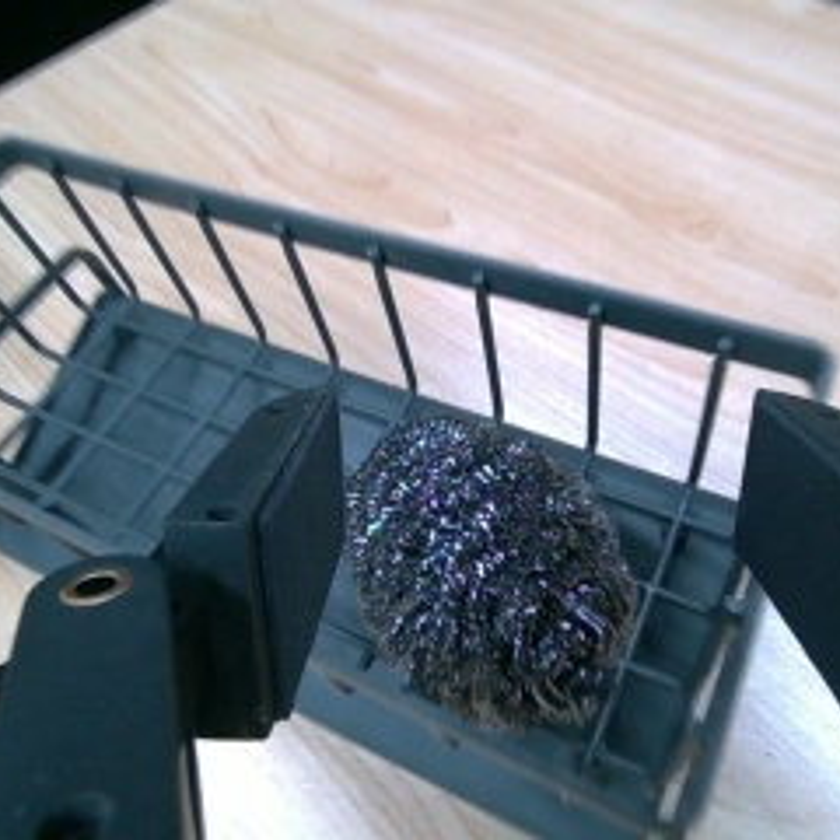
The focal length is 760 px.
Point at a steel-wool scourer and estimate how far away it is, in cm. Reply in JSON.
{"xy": [495, 568], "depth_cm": 13.0}
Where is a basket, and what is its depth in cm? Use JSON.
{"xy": [407, 264], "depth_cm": 17.5}
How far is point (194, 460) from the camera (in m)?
0.231
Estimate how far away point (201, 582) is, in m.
0.072
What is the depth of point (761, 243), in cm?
29.9
